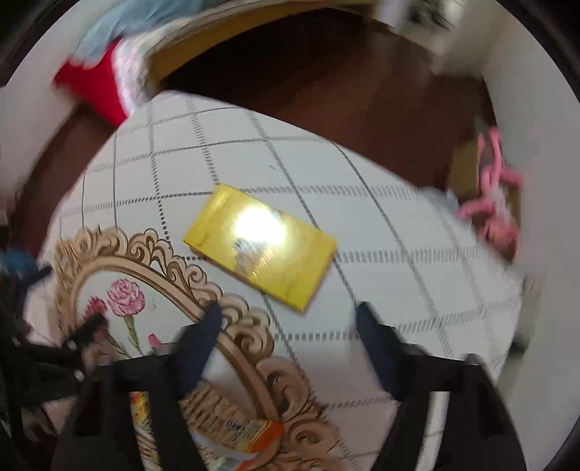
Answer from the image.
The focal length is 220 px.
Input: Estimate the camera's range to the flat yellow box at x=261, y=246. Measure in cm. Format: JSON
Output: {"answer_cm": 15.2}
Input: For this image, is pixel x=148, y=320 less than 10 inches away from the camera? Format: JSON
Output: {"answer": true}
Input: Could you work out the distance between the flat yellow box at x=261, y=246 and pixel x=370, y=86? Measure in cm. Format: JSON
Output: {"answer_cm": 100.7}
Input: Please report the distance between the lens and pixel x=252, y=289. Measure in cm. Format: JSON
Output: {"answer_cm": 14.7}
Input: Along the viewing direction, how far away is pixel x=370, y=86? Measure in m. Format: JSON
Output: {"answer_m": 0.760}
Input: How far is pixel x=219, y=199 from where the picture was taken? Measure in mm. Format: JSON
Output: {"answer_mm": 162}
